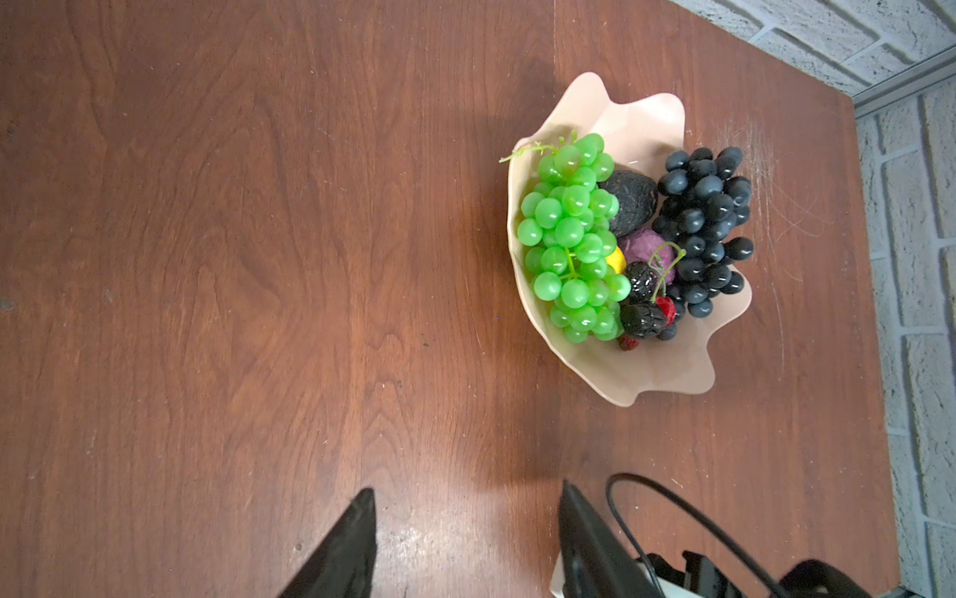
Could the fingertips reach the avocado by traveling at most 7 inches in a straight line?
Options: Yes | No
Answer: No
Would the gripper be described as being to the right of the purple fruit near (643, 245)?
Options: Yes | No
Answer: No
If the fruit bowl near (646, 382) is moved to line up with the still gripper, must that move be to the right?
Options: No | Yes
Answer: No
